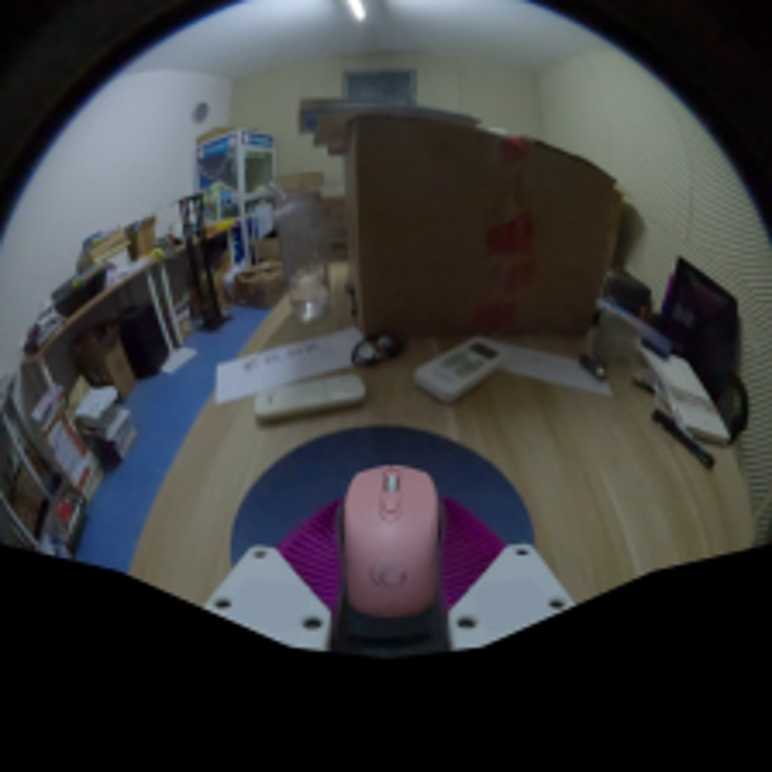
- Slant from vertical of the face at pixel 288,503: 88 degrees
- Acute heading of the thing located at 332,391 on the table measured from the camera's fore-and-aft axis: 76 degrees
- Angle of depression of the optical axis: 38 degrees
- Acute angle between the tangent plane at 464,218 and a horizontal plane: 90 degrees
